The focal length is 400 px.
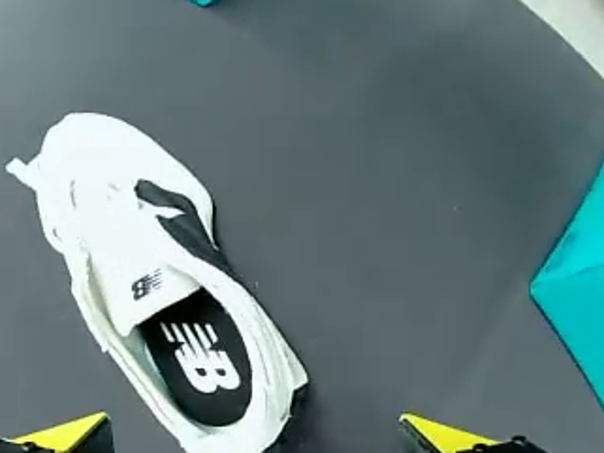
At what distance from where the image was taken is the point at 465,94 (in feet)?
1.14

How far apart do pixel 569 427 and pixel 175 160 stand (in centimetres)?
42.0

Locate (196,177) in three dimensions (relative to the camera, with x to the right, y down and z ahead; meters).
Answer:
(-0.085, -0.041, 0.313)

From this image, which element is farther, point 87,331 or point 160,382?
point 87,331

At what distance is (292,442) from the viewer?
0.841 ft

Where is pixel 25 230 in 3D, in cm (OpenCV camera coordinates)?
(-24.9, -0.4, 29.7)

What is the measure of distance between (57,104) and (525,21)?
547 millimetres

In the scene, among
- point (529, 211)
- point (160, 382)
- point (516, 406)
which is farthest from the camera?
point (529, 211)

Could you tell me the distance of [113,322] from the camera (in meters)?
0.20

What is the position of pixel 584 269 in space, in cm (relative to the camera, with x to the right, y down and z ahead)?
(19.9, 2.2, 22.5)

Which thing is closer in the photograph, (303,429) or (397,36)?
(303,429)

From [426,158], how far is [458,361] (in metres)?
0.17

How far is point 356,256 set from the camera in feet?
0.98

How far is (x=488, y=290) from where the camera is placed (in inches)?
11.57

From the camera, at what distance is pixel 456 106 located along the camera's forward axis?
0.34 m

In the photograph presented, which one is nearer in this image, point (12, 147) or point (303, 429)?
point (303, 429)

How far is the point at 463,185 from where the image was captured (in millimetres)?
319

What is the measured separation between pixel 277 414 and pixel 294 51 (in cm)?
31.2

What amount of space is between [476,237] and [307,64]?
0.21 metres

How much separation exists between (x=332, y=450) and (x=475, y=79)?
1.182ft

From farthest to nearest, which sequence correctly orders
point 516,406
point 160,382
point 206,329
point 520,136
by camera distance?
point 520,136 > point 516,406 > point 206,329 > point 160,382

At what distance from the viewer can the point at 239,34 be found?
1.178ft

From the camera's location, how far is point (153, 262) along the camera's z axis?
0.664ft
